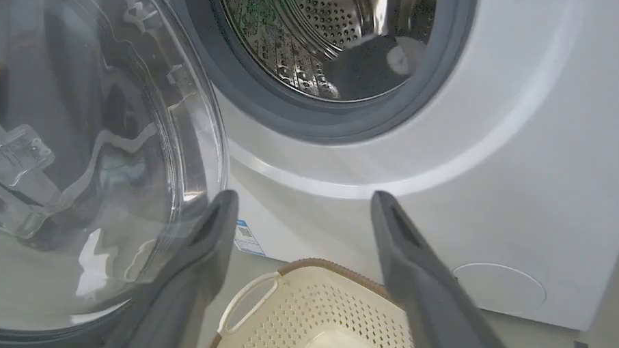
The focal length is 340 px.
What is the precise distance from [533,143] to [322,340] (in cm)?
43.1

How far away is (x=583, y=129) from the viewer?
0.918 feet

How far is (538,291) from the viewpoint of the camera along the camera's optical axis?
0.42 metres

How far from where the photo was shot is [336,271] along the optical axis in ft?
1.58

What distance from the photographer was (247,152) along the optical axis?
525 millimetres

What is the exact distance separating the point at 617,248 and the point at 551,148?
139mm

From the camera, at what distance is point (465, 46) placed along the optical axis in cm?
30.0

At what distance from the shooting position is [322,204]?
0.50 meters

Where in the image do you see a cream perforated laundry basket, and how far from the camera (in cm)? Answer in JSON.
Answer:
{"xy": [283, 320], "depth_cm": 52.1}

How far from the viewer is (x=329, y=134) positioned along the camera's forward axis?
43.6 cm

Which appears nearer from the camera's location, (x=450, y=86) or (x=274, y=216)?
(x=450, y=86)

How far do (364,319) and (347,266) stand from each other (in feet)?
0.33

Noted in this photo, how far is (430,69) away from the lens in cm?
32.2

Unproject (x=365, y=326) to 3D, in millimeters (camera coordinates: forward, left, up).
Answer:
(510, -84, -234)

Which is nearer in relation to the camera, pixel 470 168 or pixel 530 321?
pixel 470 168

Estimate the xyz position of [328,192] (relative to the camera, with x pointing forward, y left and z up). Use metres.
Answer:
(0.484, -0.026, -0.026)

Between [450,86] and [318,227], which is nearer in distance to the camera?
[450,86]

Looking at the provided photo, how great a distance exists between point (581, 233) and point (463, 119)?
0.17 meters

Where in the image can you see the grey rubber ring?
[454, 41]
